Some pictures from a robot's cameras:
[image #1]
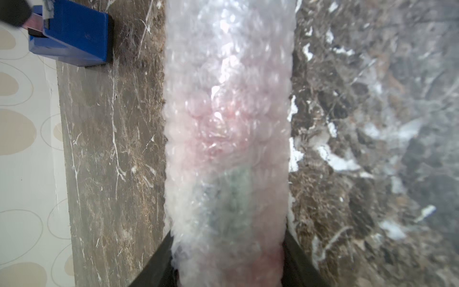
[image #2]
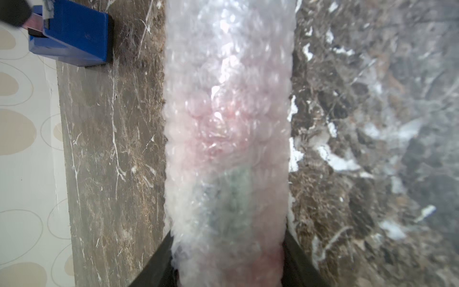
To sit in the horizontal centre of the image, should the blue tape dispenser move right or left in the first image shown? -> Right
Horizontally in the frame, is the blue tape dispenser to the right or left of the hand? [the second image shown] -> Left
